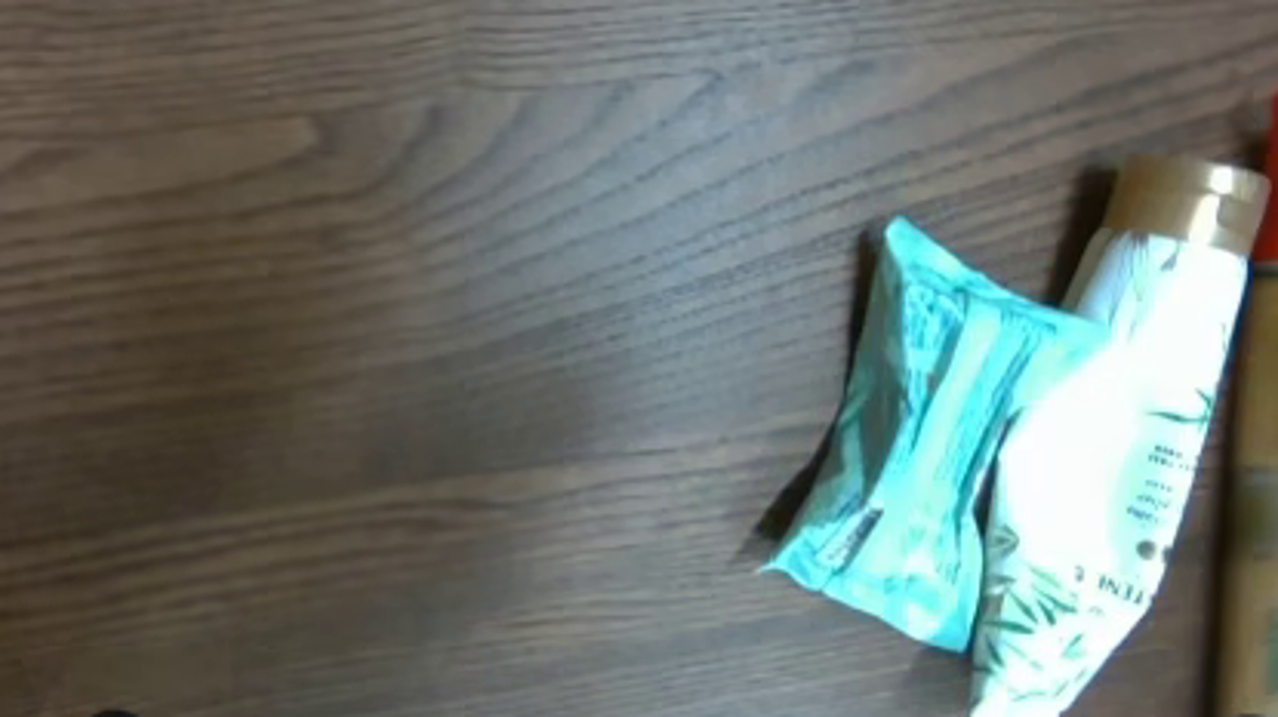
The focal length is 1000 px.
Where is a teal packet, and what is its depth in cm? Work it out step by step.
Pixel: (965, 349)
Endpoints: (849, 605), (993, 288)
Apparent size = √((993 − 849)² + (605 − 288)²) = 348 px
True size ≈ 11.6 cm
Distance = focal length × true size ÷ apparent size = 1000 × 11.6 ÷ 348 = 33.3 cm
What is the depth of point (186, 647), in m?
0.336
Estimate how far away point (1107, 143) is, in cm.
36.1
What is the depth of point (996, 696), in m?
0.344
